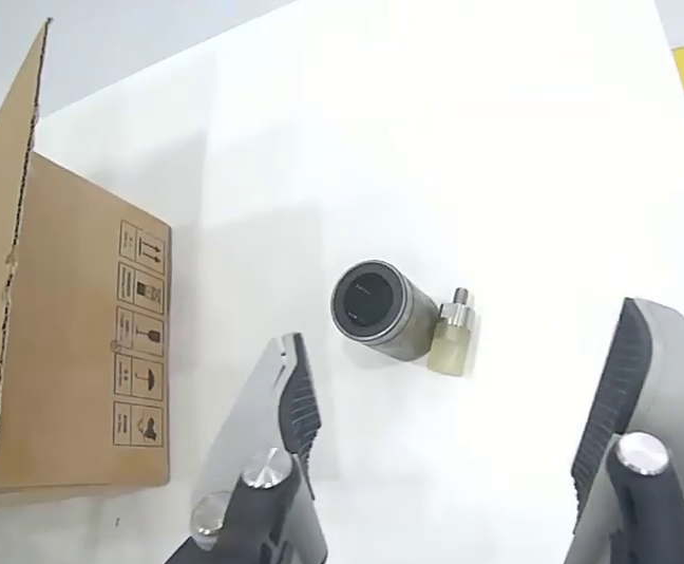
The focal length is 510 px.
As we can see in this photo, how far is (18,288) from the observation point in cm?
35.8

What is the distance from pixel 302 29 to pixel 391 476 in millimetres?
412

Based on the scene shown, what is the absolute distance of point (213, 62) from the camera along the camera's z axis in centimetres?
55.2

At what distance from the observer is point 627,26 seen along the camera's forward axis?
356 mm

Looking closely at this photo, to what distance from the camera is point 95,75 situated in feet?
5.851

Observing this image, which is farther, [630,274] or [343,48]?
[343,48]

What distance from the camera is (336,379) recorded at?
0.387 meters

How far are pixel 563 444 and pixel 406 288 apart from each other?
13.8 centimetres

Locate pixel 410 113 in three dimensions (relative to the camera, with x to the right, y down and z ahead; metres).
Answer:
(0.055, -0.133, 0.425)

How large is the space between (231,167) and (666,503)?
1.555ft

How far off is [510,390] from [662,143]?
0.203 m

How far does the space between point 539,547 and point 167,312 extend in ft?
1.148

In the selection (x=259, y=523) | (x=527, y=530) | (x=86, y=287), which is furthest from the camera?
(x=86, y=287)

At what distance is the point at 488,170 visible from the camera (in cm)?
37.7

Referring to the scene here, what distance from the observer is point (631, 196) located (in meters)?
0.321

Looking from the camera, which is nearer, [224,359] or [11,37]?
[224,359]

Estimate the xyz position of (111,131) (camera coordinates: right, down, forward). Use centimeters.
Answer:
(-23.8, -15.2, 59.7)

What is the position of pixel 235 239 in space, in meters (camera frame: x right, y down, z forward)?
(-0.089, -0.030, 0.472)

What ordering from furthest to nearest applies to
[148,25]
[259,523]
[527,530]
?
[148,25]
[527,530]
[259,523]

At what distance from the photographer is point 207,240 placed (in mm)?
487

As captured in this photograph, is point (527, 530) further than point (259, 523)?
Yes

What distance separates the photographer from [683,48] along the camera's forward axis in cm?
92.6

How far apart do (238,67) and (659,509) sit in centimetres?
54.5
